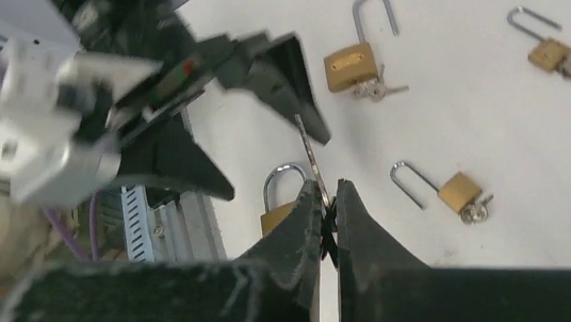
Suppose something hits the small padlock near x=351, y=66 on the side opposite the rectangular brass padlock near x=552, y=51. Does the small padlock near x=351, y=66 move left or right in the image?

right

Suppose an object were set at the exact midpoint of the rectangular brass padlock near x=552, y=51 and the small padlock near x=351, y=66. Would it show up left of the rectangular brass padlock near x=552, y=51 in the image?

yes

